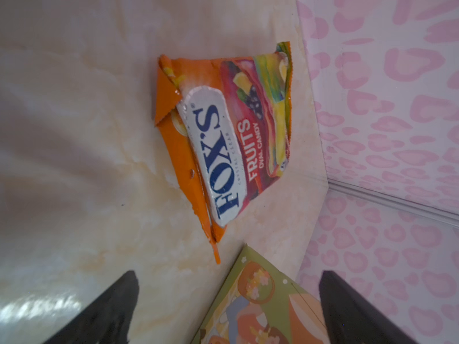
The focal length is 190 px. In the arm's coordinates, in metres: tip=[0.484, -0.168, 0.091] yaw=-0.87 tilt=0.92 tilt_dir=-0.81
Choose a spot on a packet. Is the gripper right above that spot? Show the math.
Packet: pixel (222, 117)
Going straight down, the gripper lands at: (147, 220)
Error right in the picture ≈ 0.039 m
Error up in the picture ≈ 0.065 m
Picture right, in the arm's axes = (cos(yaw), sin(yaw)) = (cos(-0.87), sin(-0.87)) = (0.645, -0.764)
Picture up, in the arm's axes = (-sin(yaw), cos(yaw)) = (0.764, 0.645)
Move = error right × picture right + error up × picture up = 0.039 × (0.645, -0.764) + 0.065 × (0.764, 0.645) = (0.075, 0.012) m
Target = tip + move = (0.484, -0.168) + (0.075, 0.012) = (0.559, -0.156) m
Length of the move = √(0.075² + 0.012²) = 0.076 m
Lined up (within 0.02 m)? 0.076 ≥ 0.02, so no
